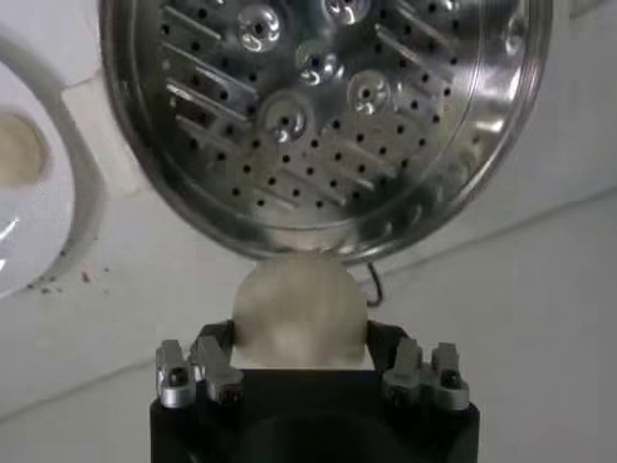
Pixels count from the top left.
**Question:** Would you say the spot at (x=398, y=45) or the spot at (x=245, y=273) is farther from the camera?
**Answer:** the spot at (x=245, y=273)

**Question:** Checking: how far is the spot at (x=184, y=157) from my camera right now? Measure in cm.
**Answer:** approximately 34.2 cm

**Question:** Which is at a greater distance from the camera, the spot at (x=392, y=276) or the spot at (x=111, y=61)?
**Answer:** the spot at (x=392, y=276)

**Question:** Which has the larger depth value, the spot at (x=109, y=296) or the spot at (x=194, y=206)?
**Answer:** the spot at (x=109, y=296)

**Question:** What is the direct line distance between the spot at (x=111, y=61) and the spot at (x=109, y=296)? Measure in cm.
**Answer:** approximately 37.2 cm

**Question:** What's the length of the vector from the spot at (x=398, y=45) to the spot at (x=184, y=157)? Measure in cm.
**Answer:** approximately 19.8 cm

